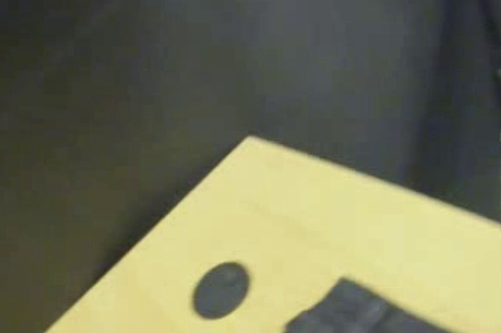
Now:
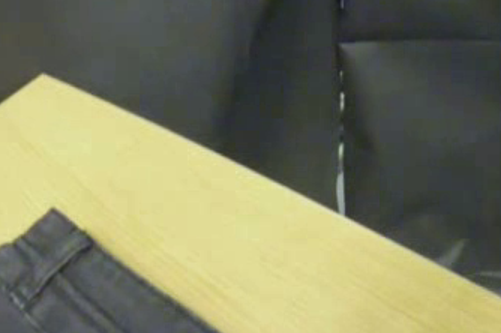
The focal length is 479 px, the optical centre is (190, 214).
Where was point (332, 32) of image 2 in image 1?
[489, 60]
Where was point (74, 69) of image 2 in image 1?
[277, 128]
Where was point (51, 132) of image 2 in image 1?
[293, 197]
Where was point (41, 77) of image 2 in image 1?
[248, 139]
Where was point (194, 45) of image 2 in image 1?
[381, 92]
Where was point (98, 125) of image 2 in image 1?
[341, 189]
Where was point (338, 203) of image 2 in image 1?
out of view
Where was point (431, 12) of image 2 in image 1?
out of view
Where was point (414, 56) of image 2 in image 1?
out of view
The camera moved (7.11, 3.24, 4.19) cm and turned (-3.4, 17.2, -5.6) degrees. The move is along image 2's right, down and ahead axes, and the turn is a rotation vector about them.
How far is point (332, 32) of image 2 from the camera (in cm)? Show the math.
Same point in image 1: (489, 60)
Lens distortion: too large to triangulate
Estimated depth ~ 58.7 cm
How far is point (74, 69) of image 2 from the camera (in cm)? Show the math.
Same point in image 1: (277, 128)
Lens distortion: too large to triangulate
Estimated depth ~ 44.4 cm
